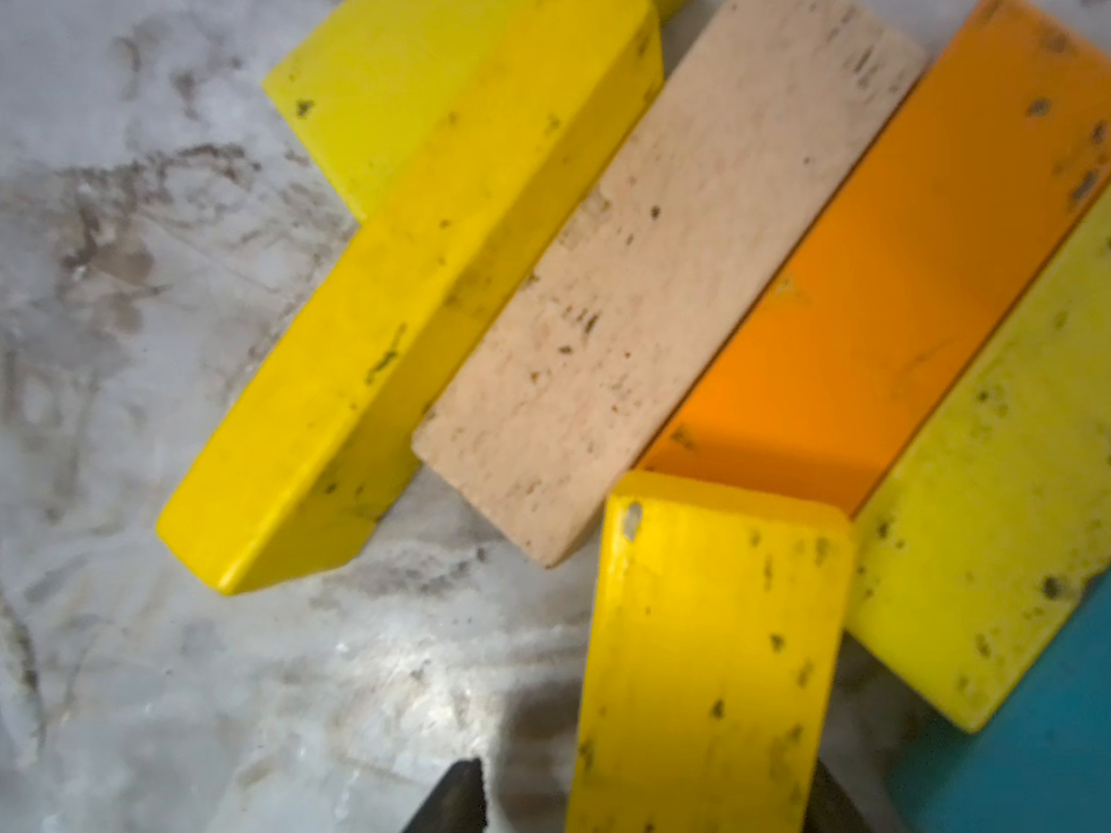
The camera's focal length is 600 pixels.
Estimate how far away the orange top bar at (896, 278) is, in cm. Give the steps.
True size ≈ 2.8 cm
Endpoints: (818, 219), (982, 342)
Size in pixels = sqrt((982 - 818)^2 + (342 - 219)^2) = 205 px
Distance = focal length * true size / size in pixels = 600 * 2.8 / 205 = 8.2 cm
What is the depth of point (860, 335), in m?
0.09
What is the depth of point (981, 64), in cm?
8.4
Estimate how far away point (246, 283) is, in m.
0.11
